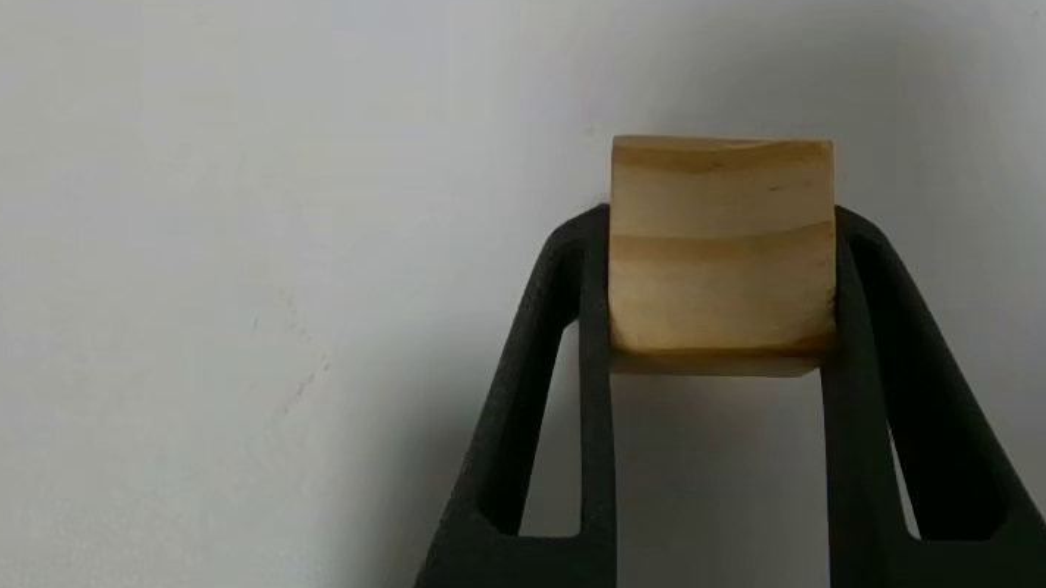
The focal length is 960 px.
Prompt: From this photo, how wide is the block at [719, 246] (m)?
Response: 0.028

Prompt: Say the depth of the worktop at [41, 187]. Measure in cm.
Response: 14.6

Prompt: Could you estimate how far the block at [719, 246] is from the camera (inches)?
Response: 4.7

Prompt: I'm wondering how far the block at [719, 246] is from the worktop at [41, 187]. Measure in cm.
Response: 10.5

